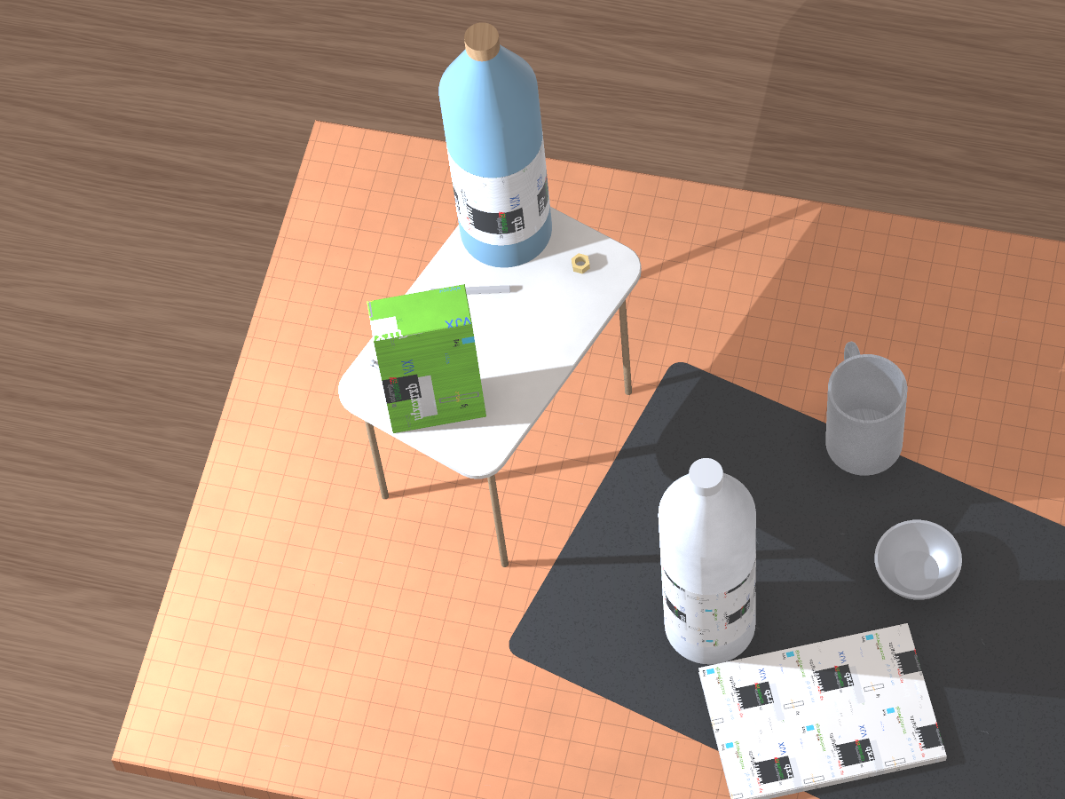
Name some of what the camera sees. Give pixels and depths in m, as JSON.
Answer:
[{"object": "bottle", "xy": [708, 564], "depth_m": 2.790}]

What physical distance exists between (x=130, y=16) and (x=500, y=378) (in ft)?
5.61

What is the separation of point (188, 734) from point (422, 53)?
1603mm

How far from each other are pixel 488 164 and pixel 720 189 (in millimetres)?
513

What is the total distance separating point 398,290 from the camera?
126.29 inches

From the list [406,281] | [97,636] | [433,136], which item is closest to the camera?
[406,281]

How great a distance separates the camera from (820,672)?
295.8 centimetres

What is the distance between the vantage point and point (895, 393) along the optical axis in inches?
119.78

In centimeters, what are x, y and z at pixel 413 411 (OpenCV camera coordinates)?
(-10.9, 1.1, 283.2)

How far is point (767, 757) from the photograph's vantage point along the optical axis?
9.578 feet

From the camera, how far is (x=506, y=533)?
3064 millimetres

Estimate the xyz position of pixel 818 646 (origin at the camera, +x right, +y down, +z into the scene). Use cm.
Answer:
(27.4, 23.6, 297.1)

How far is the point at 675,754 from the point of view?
293.9 cm

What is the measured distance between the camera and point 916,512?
3.05 meters

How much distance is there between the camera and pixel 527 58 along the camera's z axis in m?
4.34

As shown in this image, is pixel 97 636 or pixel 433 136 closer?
pixel 97 636

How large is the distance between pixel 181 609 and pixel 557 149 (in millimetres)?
1388

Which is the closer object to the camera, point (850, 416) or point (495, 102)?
point (495, 102)
